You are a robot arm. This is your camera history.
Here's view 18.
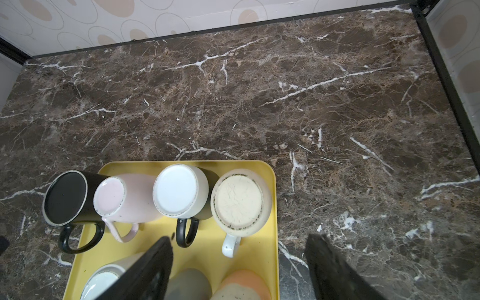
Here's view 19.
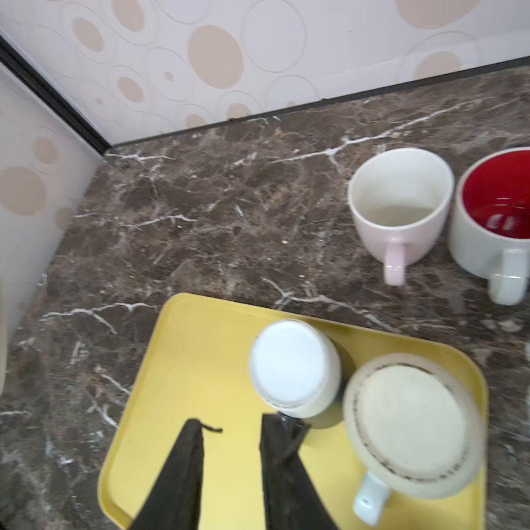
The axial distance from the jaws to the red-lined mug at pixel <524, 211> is 0.211 metres.
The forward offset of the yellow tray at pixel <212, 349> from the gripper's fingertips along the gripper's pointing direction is 0.242 metres.
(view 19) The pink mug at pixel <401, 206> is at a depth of 0.313 metres.
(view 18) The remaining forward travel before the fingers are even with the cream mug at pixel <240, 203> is 0.105 metres.
